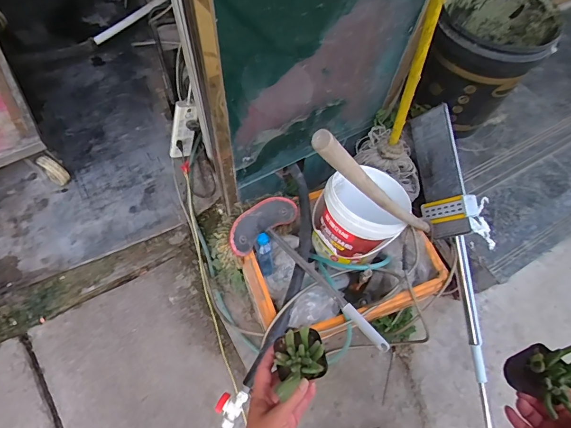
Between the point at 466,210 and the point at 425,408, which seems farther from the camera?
the point at 425,408

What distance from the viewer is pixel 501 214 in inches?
55.85

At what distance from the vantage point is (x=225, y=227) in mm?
1135

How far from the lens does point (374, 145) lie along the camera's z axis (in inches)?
53.21

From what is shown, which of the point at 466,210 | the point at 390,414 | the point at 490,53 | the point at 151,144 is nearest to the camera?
the point at 490,53

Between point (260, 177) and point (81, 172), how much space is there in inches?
30.39

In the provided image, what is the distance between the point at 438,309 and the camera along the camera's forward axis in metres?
1.47

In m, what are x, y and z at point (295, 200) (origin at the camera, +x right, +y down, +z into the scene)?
(0.033, -0.044, 1.201)

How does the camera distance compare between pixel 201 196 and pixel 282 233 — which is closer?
pixel 282 233

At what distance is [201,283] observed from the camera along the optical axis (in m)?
1.35

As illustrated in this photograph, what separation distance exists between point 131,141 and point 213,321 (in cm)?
84.3

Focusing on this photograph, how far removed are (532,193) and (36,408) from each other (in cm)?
195.1

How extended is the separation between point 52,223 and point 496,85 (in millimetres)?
1601

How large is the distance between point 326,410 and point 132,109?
1494 millimetres

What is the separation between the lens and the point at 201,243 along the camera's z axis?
1390 millimetres

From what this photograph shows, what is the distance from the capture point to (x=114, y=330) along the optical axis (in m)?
1.28

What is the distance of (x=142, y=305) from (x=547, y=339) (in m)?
1.60

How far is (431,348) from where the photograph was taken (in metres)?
1.40

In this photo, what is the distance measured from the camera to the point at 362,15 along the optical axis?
959mm

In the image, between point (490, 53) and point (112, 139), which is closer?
point (490, 53)

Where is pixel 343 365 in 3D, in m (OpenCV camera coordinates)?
(0.213, 0.556, 1.328)

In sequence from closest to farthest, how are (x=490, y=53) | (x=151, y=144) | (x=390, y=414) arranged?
(x=490, y=53) < (x=390, y=414) < (x=151, y=144)

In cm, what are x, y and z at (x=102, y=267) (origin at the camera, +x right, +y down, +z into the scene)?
(-66.0, 19.4, 132.7)
